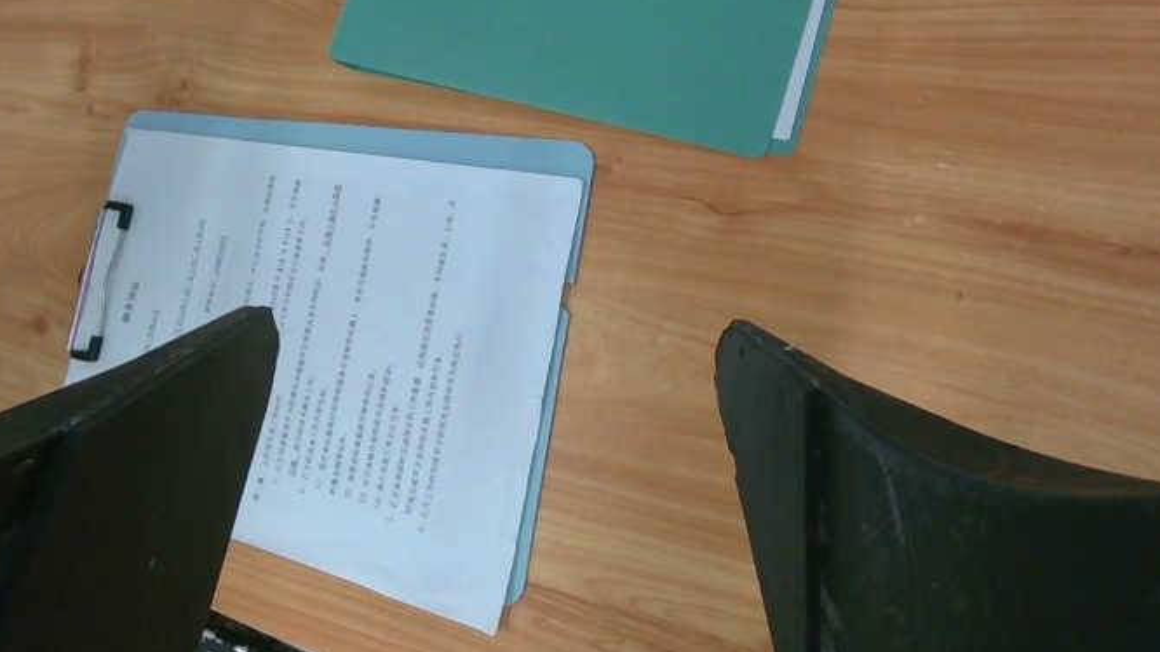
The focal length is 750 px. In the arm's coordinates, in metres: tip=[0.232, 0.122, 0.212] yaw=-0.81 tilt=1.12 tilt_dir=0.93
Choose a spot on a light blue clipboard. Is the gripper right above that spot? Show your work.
Light blue clipboard: at (551, 157)
Going straight down, the gripper lands at: (661, 363)
Offset right in the picture ~ -0.048 m
Offset up in the picture ~ 0.100 m
Picture right, in the arm's axes = (cos(yaw), sin(yaw)) = (cos(-0.81), sin(-0.81)) = (0.689, -0.724)
Picture up, in the arm's axes = (-sin(yaw), cos(yaw)) = (0.724, 0.689)
Move = offset right * picture right + offset up * picture up = -0.048 * (0.689, -0.724) + 0.100 * (0.724, 0.689) = (0.039, 0.104) m
Target = tip + move = (0.232, 0.122) + (0.039, 0.104) = (0.271, 0.226) m
Distance to move = sqrt(0.039**2 + 0.104**2) = 0.111 m
Lined up (within 0.02 m)? 0.111 >= 0.02, so no
